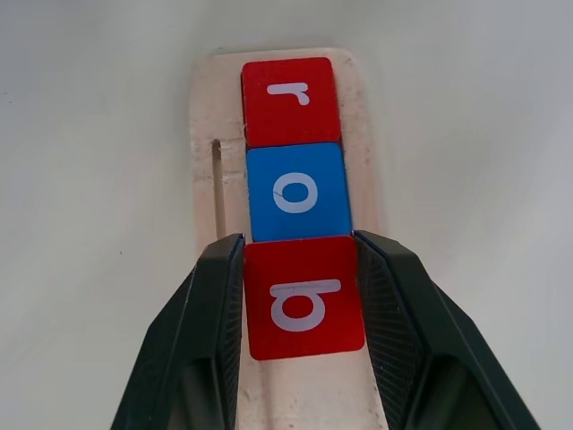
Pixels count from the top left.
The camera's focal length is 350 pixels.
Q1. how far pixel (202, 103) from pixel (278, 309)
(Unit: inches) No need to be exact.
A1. distance from pixel (202, 103) to pixel (278, 309) is roughly 3 inches

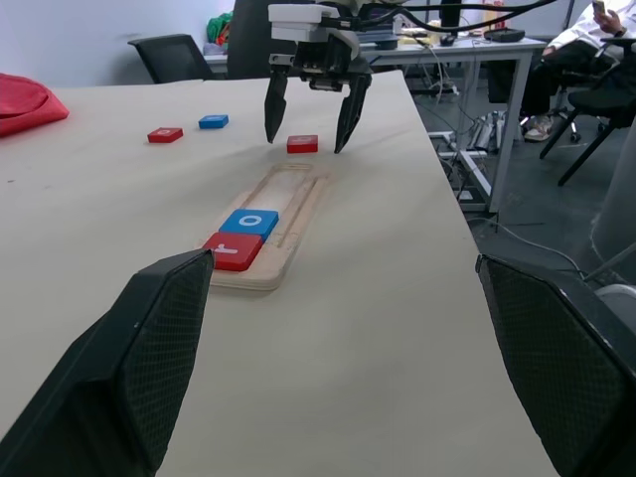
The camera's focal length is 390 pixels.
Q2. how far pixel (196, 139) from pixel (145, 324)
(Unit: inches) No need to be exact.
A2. distance from pixel (196, 139) to pixel (145, 324) is roughly 15 inches

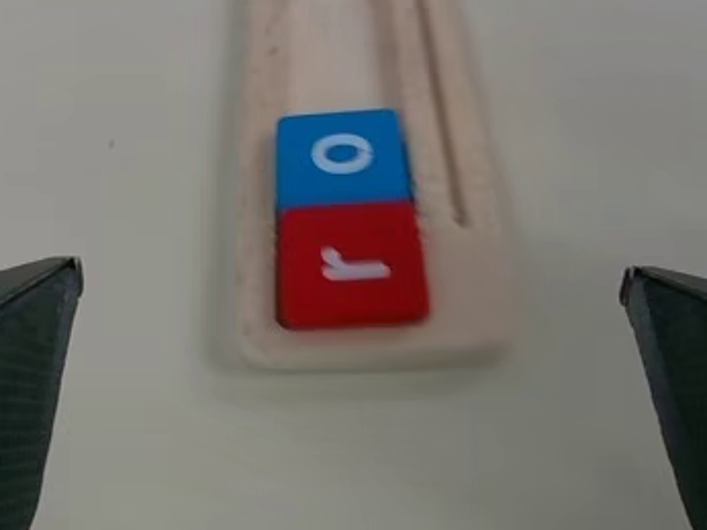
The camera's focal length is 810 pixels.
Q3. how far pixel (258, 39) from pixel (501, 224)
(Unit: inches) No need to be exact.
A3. distance from pixel (258, 39) to pixel (501, 224) is roughly 4 inches

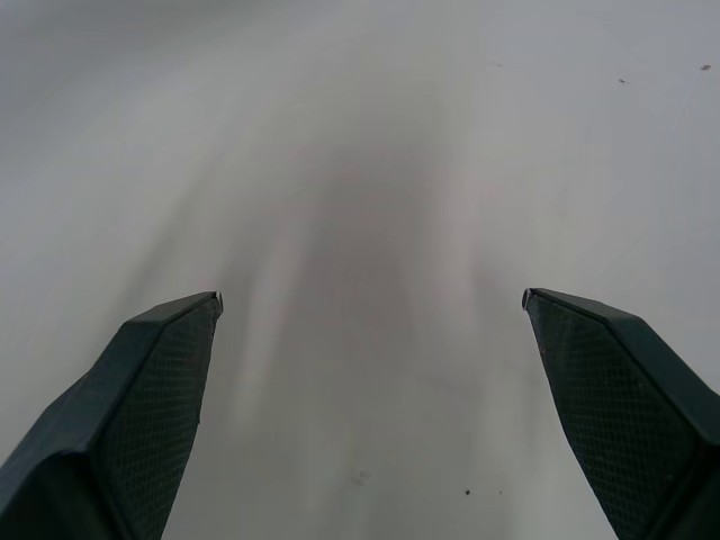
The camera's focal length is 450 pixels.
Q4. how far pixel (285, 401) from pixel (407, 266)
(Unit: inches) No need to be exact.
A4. distance from pixel (285, 401) to pixel (407, 266) is roughly 2 inches

